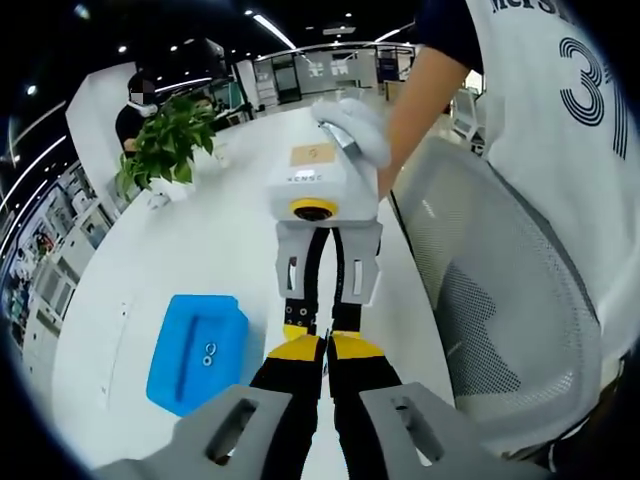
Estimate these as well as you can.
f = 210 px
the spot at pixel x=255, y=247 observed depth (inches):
14.6
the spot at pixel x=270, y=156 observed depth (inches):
27.3
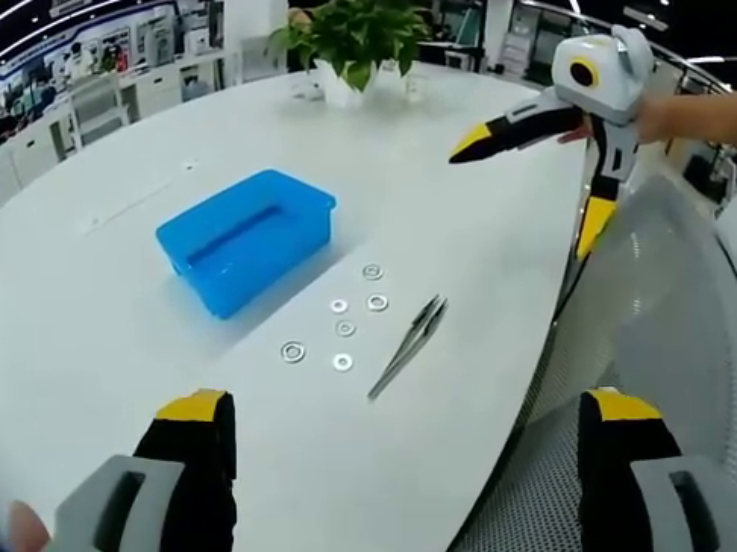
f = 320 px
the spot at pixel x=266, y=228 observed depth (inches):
14.3
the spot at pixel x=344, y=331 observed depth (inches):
10.7
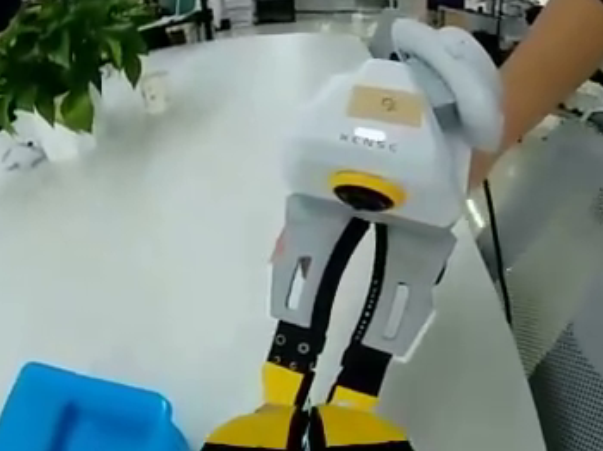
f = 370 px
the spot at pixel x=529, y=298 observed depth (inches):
11.0
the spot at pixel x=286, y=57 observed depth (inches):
40.7
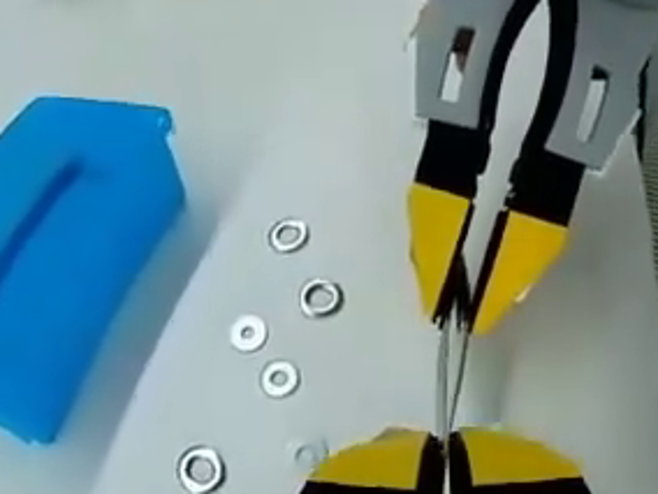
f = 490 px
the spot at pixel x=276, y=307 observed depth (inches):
8.4
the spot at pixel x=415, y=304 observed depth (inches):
8.1
